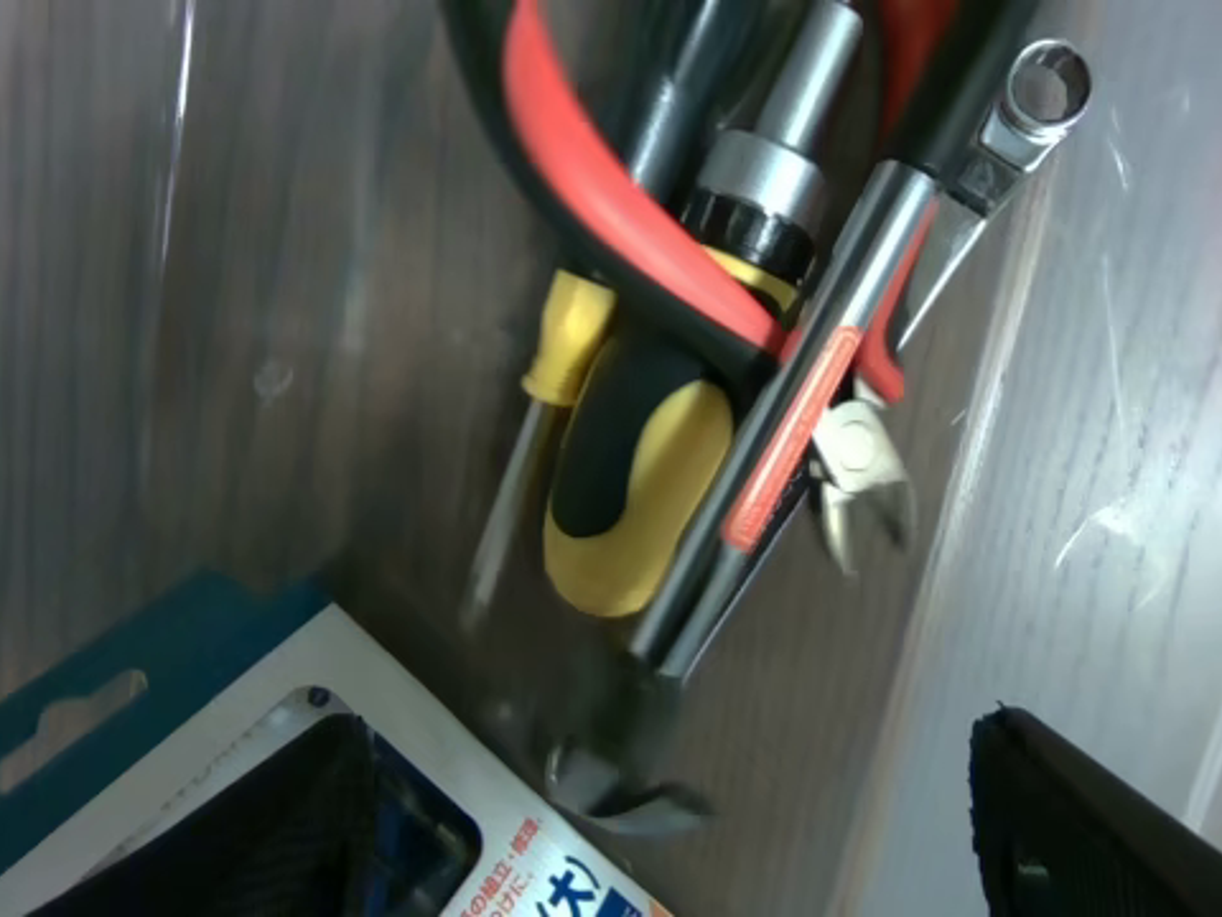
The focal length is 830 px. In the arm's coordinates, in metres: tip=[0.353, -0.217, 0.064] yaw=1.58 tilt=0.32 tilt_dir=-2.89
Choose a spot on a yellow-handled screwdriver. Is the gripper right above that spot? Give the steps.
Yellow-handled screwdriver: at (625, 497)
Going straight down, the gripper lands at: (731, 572)
Offset right in the image ≈ -0.017 m
Offset up in the image ≈ 0.021 m
Image right, in the arm's axes = (cos(yaw), sin(yaw)) = (cos(1.58), sin(1.58)) = (-0.009, 1.000)
Image up, in the arm's axes = (-sin(yaw), cos(yaw)) = (-1.000, -0.009)
Move = offset right * image right + offset up * image up = -0.017 * (-0.009, 1.000) + 0.021 * (-1.000, -0.009) = (-0.021, -0.017) m
Target = tip + move = (0.353, -0.217) + (-0.021, -0.017) = (0.332, -0.234) m
Length of the move = sqrt((-0.021)^2 + (-0.017)^2) = 0.027 m
Lined up (within 0.02 m)? 0.027 >= 0.02, so no
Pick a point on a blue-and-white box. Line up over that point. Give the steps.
Blue-and-white box: at (166, 750)
Going straight down, the gripper lands at: (731, 572)
Offset right in the image ≈ -0.089 m
Offset up in the image ≈ -0.019 m
Image right, in the arm's axes = (cos(yaw), sin(yaw)) = (cos(1.58), sin(1.58)) = (-0.009, 1.000)
Image up, in the arm's axes = (-sin(yaw), cos(yaw)) = (-1.000, -0.009)
Move = offset right * image right + offset up * image up = -0.089 * (-0.009, 1.000) + (-0.019) * (-1.000, -0.009) = (0.020, -0.089) m
Target = tip + move = (0.353, -0.217) + (0.020, -0.089) = (0.373, -0.306) m
Length of the move = sqrt(0.020^2 + (-0.089)^2) = 0.091 m
Lined up before moving (within 0.02 m)? 0.091 >= 0.02, so no
